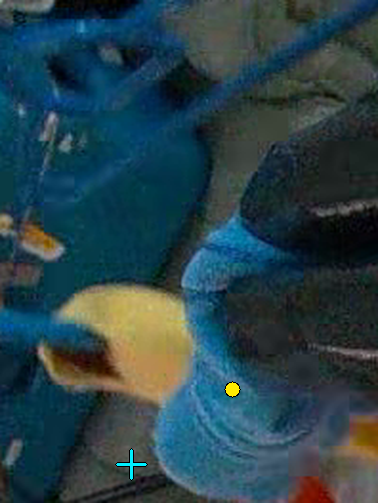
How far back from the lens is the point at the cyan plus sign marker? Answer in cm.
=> 93.8
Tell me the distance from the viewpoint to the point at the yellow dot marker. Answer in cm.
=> 10.8
